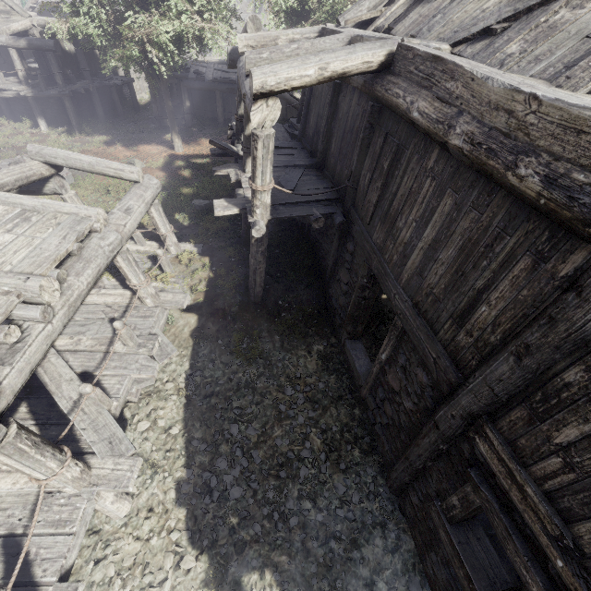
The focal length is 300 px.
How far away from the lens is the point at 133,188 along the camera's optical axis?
7621mm

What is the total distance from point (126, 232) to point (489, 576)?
8.54 metres

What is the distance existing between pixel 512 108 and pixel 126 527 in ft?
28.9

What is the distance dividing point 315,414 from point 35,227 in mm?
6917

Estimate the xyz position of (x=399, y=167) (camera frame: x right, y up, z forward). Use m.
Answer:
(1.74, 2.15, 4.96)

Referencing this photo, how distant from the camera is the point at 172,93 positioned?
24500 mm

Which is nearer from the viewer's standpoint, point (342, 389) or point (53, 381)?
point (53, 381)

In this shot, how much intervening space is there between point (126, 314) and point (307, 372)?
4938mm

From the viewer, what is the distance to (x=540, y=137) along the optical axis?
277cm

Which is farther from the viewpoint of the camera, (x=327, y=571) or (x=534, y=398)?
(x=327, y=571)

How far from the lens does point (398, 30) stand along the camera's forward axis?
6418 mm

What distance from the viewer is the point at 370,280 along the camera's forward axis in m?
6.15

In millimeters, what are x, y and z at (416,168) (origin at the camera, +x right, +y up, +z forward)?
(1853, 1952, 4543)

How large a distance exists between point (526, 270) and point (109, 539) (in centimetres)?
803

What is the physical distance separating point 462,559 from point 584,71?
618 centimetres

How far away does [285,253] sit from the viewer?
947cm

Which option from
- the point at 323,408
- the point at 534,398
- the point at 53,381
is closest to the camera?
the point at 534,398

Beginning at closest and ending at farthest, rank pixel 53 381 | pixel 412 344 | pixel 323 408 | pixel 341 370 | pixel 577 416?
pixel 577 416, pixel 412 344, pixel 53 381, pixel 323 408, pixel 341 370

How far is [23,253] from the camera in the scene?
191 inches

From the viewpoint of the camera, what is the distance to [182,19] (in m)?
10.7

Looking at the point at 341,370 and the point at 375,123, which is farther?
the point at 341,370

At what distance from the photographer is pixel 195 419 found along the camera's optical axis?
22.8 ft

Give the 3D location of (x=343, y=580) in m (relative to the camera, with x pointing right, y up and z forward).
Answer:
(0.87, -5.21, 5.41)
